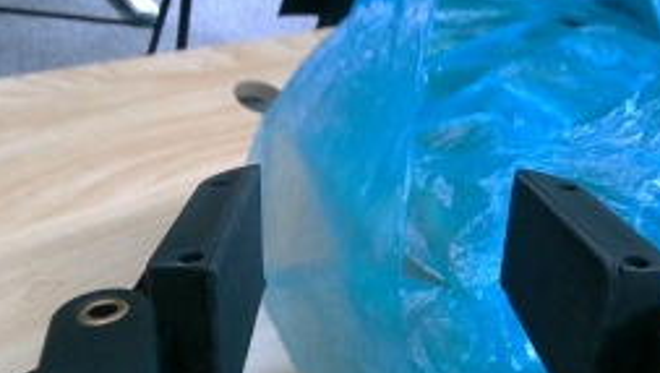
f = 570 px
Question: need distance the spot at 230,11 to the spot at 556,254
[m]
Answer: Roughly 1.934 m in a straight line.

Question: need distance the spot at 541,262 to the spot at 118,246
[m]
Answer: Roughly 0.308 m in a straight line.

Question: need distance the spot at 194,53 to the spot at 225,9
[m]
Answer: Roughly 1.450 m in a straight line.

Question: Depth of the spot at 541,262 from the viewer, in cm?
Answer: 9.0 cm from the camera.

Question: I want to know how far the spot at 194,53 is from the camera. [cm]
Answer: It's about 53.6 cm away.

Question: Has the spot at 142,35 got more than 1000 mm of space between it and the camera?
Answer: Yes.

